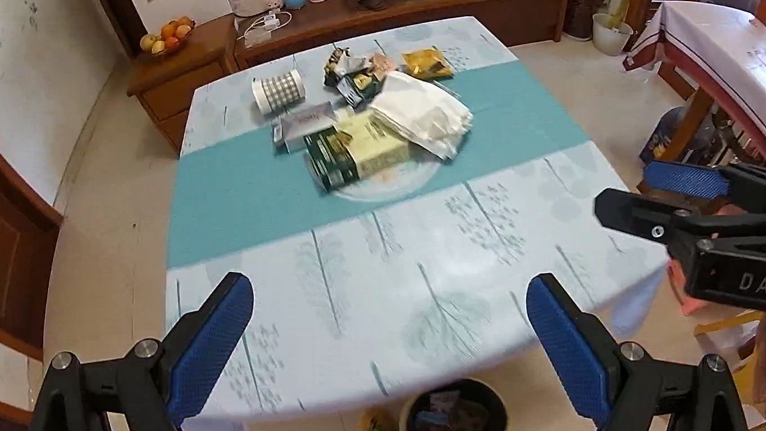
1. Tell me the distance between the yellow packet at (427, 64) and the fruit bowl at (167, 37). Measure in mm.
That's roughly 1231 millimetres.
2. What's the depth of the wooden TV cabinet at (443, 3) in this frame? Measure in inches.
57 inches, roughly.
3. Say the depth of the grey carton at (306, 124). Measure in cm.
Roughly 52 centimetres from the viewpoint.
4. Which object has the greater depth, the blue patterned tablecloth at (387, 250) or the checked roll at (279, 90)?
The checked roll, it's more distant.
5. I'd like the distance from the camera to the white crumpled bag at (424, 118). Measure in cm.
Maybe 45 centimetres.
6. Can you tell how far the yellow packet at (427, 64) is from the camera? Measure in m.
It's about 0.57 metres away.
